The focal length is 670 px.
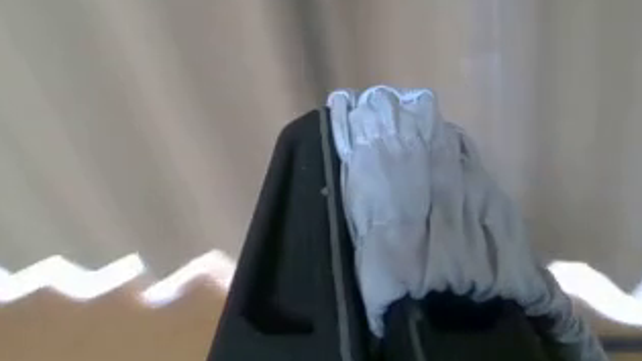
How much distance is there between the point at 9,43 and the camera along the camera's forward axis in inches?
36.41

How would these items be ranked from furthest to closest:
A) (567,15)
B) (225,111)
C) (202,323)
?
(202,323), (225,111), (567,15)

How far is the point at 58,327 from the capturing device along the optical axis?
1315mm

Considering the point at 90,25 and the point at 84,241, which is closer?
the point at 90,25

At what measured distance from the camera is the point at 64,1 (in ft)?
2.87

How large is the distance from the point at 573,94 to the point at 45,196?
0.88 metres

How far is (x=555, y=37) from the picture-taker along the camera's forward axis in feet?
2.64

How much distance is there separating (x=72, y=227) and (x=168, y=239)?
0.604 ft

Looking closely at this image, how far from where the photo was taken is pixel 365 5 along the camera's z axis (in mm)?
833

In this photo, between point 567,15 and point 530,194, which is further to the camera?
point 530,194

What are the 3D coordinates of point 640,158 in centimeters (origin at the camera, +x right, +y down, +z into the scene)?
(41.5, -3.0, 88.9)

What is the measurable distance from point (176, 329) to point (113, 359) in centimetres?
12.7

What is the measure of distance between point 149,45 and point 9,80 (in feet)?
0.84

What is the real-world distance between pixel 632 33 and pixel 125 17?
614mm

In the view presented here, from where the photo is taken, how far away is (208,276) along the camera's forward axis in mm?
1300

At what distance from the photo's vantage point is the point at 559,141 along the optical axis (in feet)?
2.96

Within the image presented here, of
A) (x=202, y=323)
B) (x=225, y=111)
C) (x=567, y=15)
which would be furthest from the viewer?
(x=202, y=323)

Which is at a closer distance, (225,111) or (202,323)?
(225,111)

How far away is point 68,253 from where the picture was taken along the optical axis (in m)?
1.31

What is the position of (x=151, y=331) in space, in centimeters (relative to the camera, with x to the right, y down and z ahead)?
(-32.2, 28.4, 127.1)

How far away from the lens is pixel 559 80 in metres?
0.84

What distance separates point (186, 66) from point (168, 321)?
58.1 cm

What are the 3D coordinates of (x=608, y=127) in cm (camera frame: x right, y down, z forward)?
(36.8, -6.9, 87.7)
